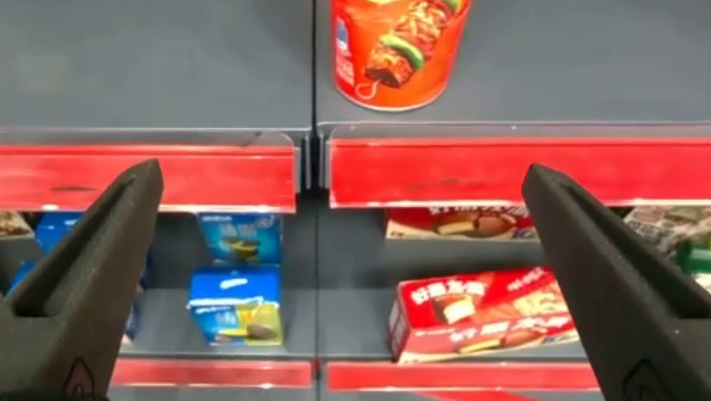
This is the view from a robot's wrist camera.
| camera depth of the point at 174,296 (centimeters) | 58 |
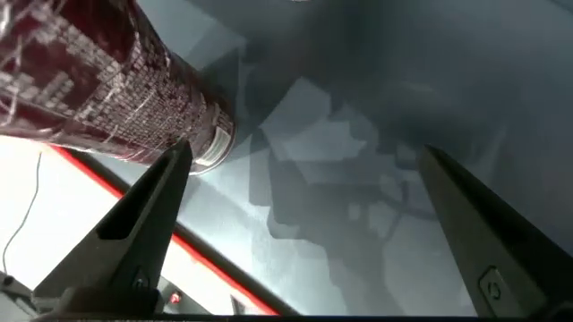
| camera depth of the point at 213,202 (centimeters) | 23 |
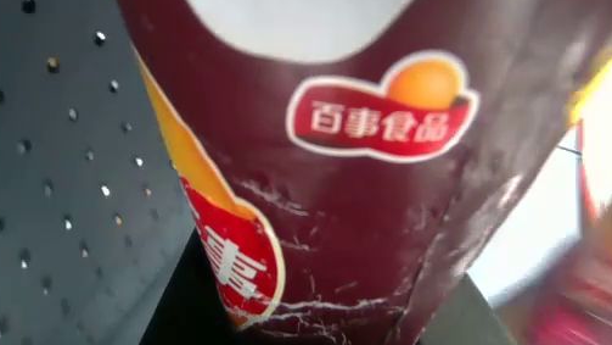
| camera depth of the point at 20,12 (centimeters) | 13 |
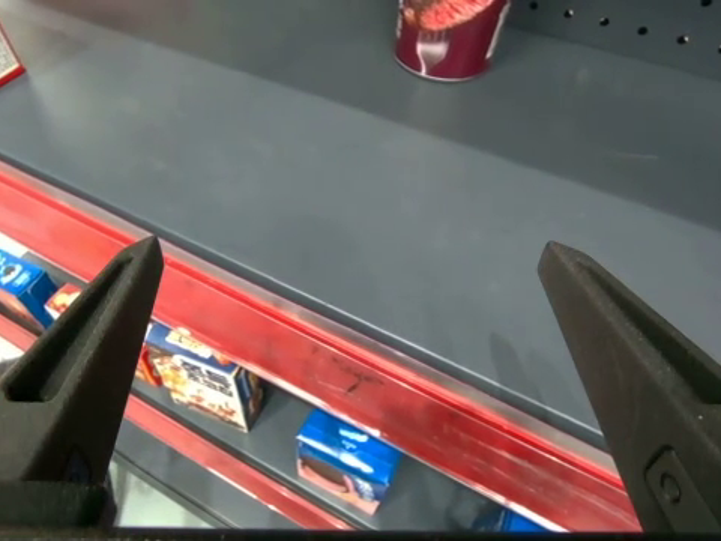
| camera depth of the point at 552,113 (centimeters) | 35 |
